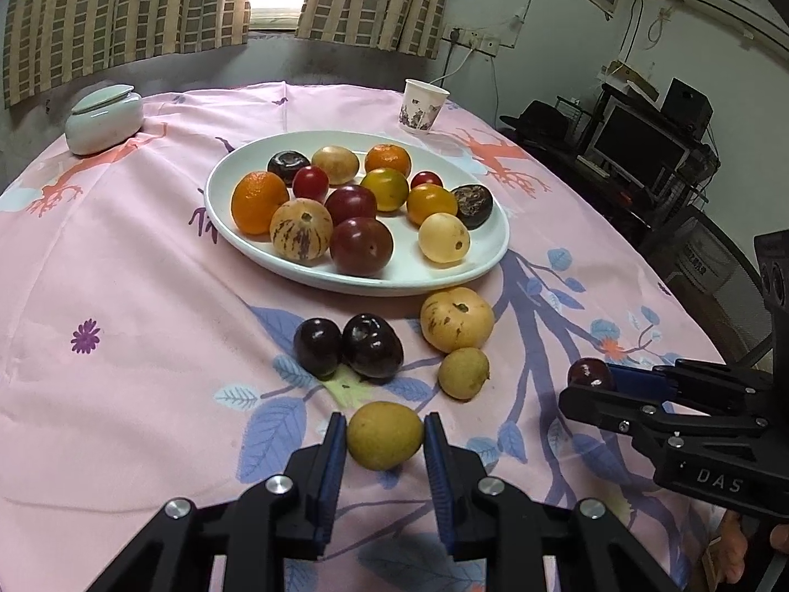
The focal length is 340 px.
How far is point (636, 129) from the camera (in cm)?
95.1
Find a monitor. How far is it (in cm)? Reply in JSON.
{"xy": [638, 145], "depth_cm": 97.5}
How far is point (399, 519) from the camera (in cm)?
13.7
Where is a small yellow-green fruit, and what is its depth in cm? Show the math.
Location: (464, 372)
Endpoints: (447, 395), (480, 349)
Span in pixels = √((480 − 447)² + (395 − 349)²) = 57 px
True span ≈ 3.1 cm
Distance from the camera = focal length × true span / span in pixels = 340 × 3.1 / 57 = 18.5 cm
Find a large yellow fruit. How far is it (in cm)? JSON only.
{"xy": [456, 319], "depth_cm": 18.8}
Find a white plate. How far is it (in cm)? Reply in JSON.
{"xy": [486, 261], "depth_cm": 23.1}
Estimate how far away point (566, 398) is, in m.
0.151
